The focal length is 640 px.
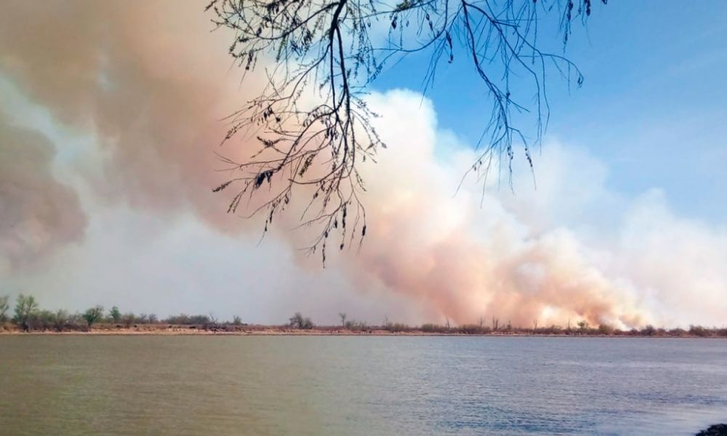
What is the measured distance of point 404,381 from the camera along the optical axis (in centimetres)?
4497

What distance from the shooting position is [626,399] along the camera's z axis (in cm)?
3666

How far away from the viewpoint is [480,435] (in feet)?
76.1

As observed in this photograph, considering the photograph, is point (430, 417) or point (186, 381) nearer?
point (430, 417)

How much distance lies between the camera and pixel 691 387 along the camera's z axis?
44.8 m

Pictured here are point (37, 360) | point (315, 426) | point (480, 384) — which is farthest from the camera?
point (37, 360)

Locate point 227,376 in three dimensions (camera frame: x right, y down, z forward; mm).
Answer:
(-9232, 10758, 43375)

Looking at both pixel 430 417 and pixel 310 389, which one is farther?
pixel 310 389

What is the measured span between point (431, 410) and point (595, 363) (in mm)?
51297

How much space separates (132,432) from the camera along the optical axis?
21953 mm

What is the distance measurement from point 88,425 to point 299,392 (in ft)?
47.0

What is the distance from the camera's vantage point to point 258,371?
4966cm

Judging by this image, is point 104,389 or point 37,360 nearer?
point 104,389

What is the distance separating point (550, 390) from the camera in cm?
4072

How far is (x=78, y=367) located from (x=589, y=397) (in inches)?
1431

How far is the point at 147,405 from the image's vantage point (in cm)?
2823

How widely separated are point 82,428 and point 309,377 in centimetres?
2452

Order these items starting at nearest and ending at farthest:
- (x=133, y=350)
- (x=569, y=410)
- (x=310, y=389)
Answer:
(x=569, y=410) < (x=310, y=389) < (x=133, y=350)

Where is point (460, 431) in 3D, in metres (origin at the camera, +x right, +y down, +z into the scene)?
(3.63, 7.99, 23.98)

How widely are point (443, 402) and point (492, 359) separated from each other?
49.2 meters

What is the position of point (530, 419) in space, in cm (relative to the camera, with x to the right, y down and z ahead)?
(719, 869, 2759)

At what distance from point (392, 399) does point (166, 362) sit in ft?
96.6

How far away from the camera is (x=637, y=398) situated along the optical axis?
36938 millimetres
